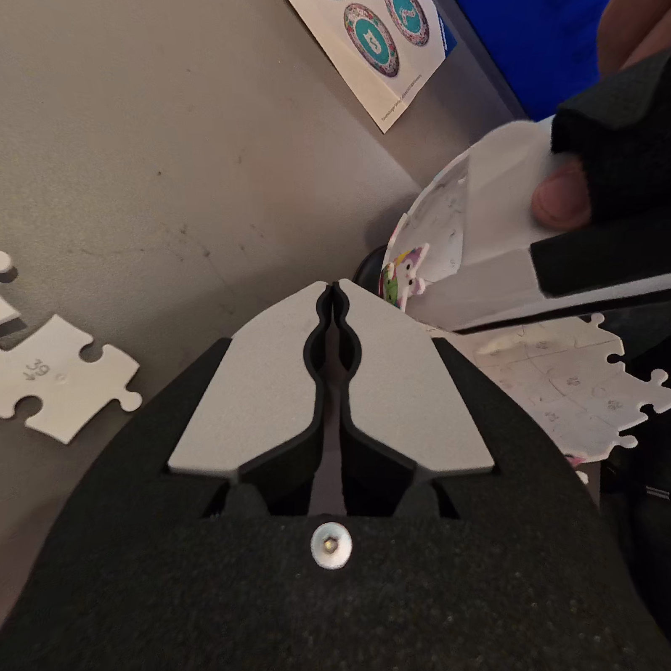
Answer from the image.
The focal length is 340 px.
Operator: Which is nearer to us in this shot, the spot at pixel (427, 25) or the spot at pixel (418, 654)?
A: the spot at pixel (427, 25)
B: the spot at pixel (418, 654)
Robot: B
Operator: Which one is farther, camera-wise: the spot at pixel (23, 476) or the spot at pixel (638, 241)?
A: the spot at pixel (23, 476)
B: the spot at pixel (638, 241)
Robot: A
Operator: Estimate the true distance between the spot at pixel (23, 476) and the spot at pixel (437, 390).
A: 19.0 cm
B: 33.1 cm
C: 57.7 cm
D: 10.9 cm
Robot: D
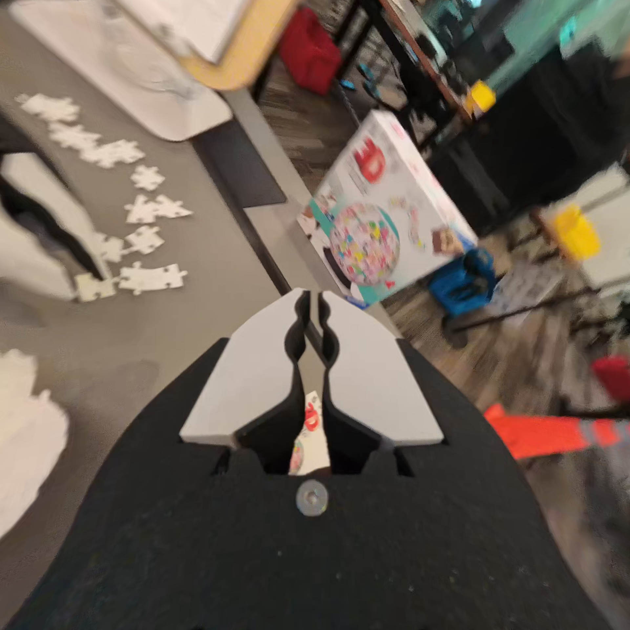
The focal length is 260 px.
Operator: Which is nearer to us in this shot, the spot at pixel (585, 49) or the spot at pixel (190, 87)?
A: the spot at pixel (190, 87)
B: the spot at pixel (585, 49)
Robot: A
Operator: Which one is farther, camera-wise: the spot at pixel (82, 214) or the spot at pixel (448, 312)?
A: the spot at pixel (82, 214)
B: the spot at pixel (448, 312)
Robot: B
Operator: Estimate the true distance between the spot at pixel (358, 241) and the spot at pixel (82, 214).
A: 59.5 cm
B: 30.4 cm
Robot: B
